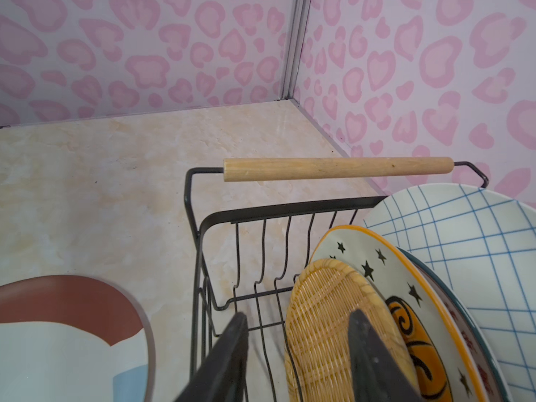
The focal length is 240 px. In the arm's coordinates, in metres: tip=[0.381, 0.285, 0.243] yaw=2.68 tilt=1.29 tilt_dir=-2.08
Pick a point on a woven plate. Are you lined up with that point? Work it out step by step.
Woven plate: at (331, 291)
Where the gripper would land if lowered straight down: below the picture
Gap right in the picture ≈ 0.057 m
Gap up in the picture ≈ 0.071 m
Picture right, in the arm's axes = (cos(yaw), sin(yaw)) = (cos(2.68), sin(2.68)) = (-0.895, 0.445)
Picture up, in the arm's axes = (-sin(yaw), cos(yaw)) = (-0.445, -0.895)
Move = gap right × picture right + gap up × picture up = 0.057 × (-0.895, 0.445) + 0.071 × (-0.445, -0.895) = (-0.083, -0.038) m
Target = tip + move = (0.381, 0.285) + (-0.083, -0.038) = (0.298, 0.247) m
Length of the move = √((-0.083)² + (-0.038)²) = 0.091 m
Lined up (within 0.02 m)? 0.091 ≥ 0.02, so no
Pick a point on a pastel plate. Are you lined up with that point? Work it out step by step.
Pastel plate: at (49, 339)
Where the gripper would land if lowered straight down: below the picture
Gap right in the picture ≈ -0.221 m
Gap up in the picture ≈ 0.052 m
Picture right, in the arm's axes = (cos(yaw), sin(yaw)) = (cos(2.68), sin(2.68)) = (-0.895, 0.445)
Picture up, in the arm's axes = (-sin(yaw), cos(yaw)) = (-0.445, -0.895)
Move = gap right × picture right + gap up × picture up = -0.221 × (-0.895, 0.445) + 0.052 × (-0.445, -0.895) = (0.175, -0.145) m
Target = tip + move = (0.381, 0.285) + (0.175, -0.145) = (0.556, 0.140) m
Length of the move = √(0.175² + (-0.145)²) = 0.227 m
Lined up (within 0.02 m)? 0.227 ≥ 0.02, so no
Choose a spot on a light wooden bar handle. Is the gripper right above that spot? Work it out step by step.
Light wooden bar handle: at (242, 169)
Where the gripper would land if lowered straight down: below the picture
Gap right in the picture ≈ -0.037 m
Gap up in the picture ≈ 0.119 m
Picture right, in the arm's axes = (cos(yaw), sin(yaw)) = (cos(2.68), sin(2.68)) = (-0.895, 0.445)
Picture up, in the arm's axes = (-sin(yaw), cos(yaw)) = (-0.445, -0.895)
Move = gap right × picture right + gap up × picture up = -0.037 × (-0.895, 0.445) + 0.119 × (-0.445, -0.895) = (-0.020, -0.123) m
Target = tip + move = (0.381, 0.285) + (-0.020, -0.123) = (0.361, 0.162) m
Length of the move = √((-0.020)² + (-0.123)²) = 0.125 m
Lined up (within 0.02 m)? 0.125 ≥ 0.02, so no
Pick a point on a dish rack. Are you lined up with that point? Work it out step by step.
Dish rack: at (288, 167)
Where the gripper would land if lowered straight down: below the picture
Gap right in the picture ≈ 0.000 m
Gap up in the picture ≈ 0.130 m
Picture right, in the arm's axes = (cos(yaw), sin(yaw)) = (cos(2.68), sin(2.68)) = (-0.895, 0.445)
Picture up, in the arm's axes = (-sin(yaw), cos(yaw)) = (-0.445, -0.895)
Move = gap right × picture right + gap up × picture up = 0.000 × (-0.895, 0.445) + 0.130 × (-0.445, -0.895) = (-0.058, -0.116) m
Target = tip + move = (0.381, 0.285) + (-0.058, -0.116) = (0.323, 0.169) m
Length of the move = √((-0.058)² + (-0.116)²) = 0.130 m
Lined up (within 0.02 m)? 0.130 ≥ 0.02, so no
